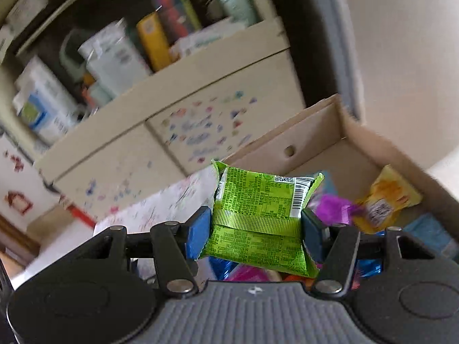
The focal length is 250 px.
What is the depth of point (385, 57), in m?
0.329
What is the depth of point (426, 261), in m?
0.058
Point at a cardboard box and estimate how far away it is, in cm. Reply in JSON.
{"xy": [321, 137], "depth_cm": 36.4}
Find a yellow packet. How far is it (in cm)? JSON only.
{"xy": [393, 194], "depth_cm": 26.5}
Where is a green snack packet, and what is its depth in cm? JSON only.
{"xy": [255, 216], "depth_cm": 13.5}
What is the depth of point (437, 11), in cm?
29.0
